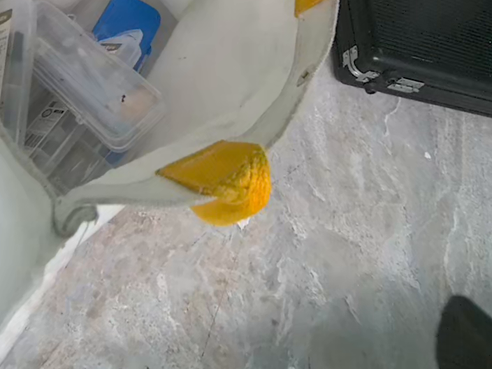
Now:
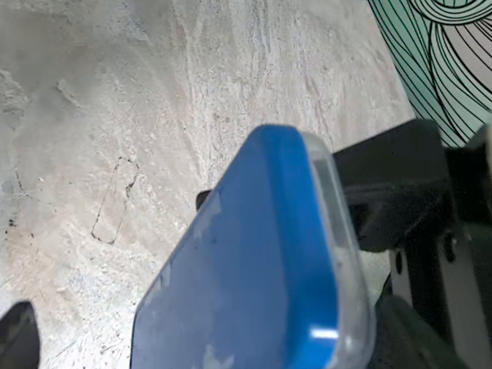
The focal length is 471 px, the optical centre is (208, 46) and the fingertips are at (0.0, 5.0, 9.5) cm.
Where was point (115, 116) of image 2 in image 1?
[384, 345]
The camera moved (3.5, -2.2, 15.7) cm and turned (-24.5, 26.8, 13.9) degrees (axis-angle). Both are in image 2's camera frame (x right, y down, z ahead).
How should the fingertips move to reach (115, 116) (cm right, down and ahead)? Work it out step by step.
Match in image 1: (384, 345)
Lens distortion: small
Corrected for the turn = (384, 345) rotated by (24.5, -26.8, -13.9) degrees = (178, 84)
Parallax in x = 178 - 115 = 63 px
Pixels from centre = 178 - 208 = -30 px
Depth = (focal length * move right - pixels from centre * move ahead) / parallax = (471 * 3.5 - (-30) * 15.7) / 63 = (1648.5 - (-471)) / 63 = 2119.5 / 63 = 33.6 cm
Right of the camera ~ -6.6 cm
Down from the camera ~ 4.7 cm
From the fingertips = (right, down, depth) - fingertips = (-6.6, 4.7, 33.6) - (0.0, 5.0, 9.5) = (-6.6, -0.3, 24.1) cm
Between the fingers? no
